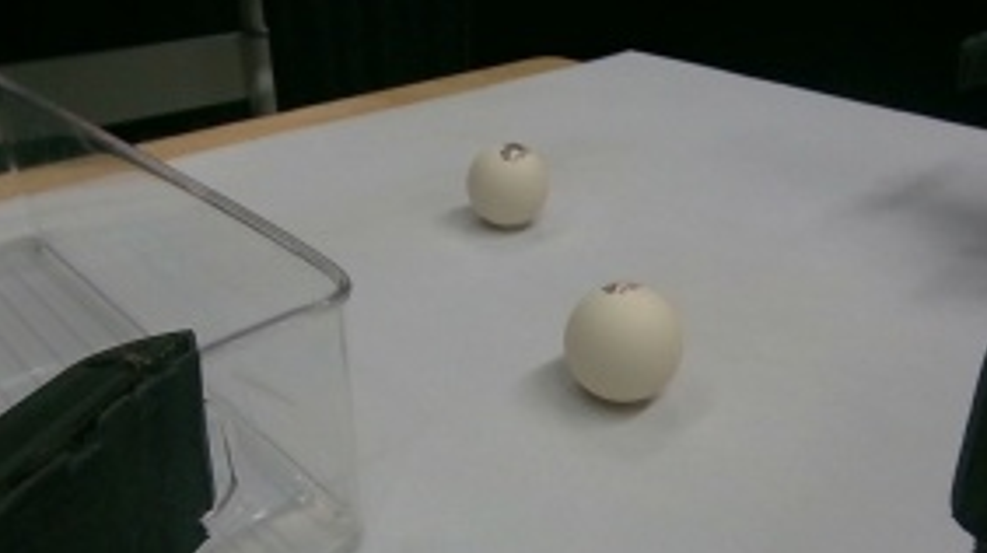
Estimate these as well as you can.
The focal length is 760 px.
From where this photo was taken, how far away is the white ping-pong ball at [621, 334] (cm)? Roughly is fine. Tell me briefly.
Depth: 25 cm.
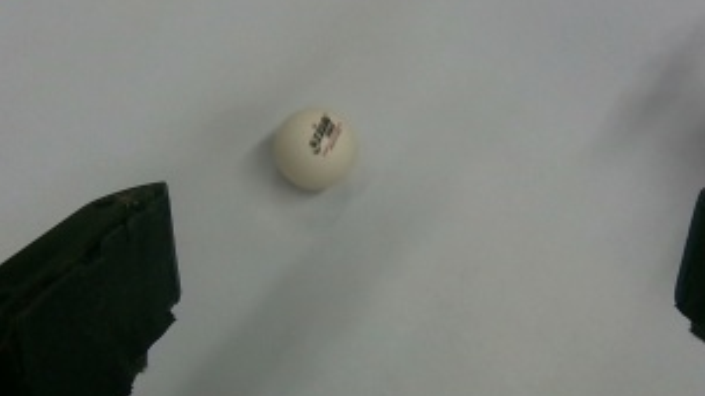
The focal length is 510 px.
From where this photo was taken, how far away is the white ball (cm)? Roughly is fine. Tell me briefly.
Depth: 23 cm.
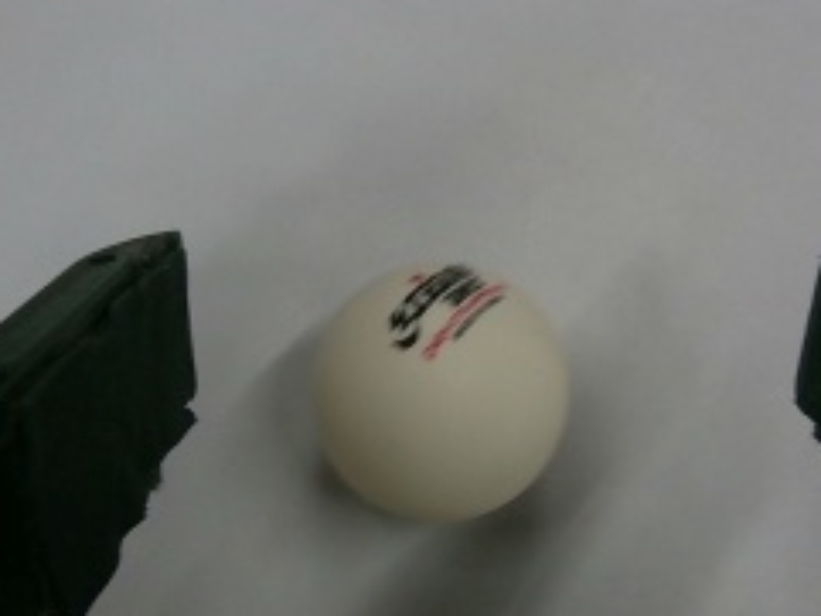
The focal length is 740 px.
From where this photo was taken, how far away is the white ball at [441, 376] (cm)? Roughly is fine. Tell me briefly.
Depth: 10 cm.
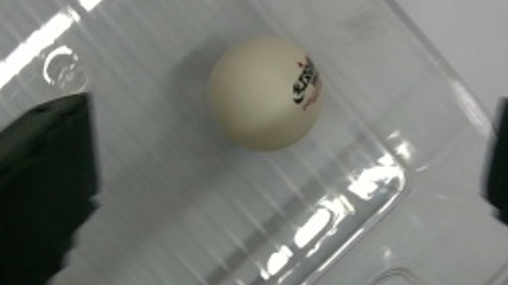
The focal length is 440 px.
From where this photo was taken, how far away is the white ball (cm)? Roughly is fine. Tell me briefly.
Depth: 15 cm.
